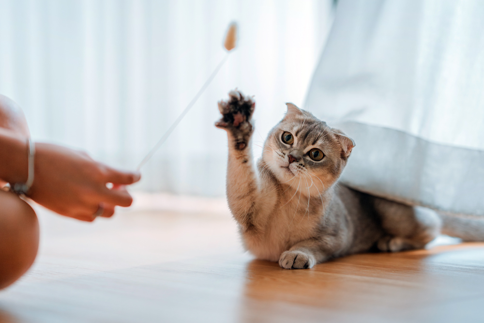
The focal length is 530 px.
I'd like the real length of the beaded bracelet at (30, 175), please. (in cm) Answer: Around 5.7 centimetres.
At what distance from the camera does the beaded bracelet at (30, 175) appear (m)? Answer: Around 0.568 metres.
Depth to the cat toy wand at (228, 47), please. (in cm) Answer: Around 75.4 centimetres.
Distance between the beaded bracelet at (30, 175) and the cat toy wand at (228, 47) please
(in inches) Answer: Around 13.0 inches.
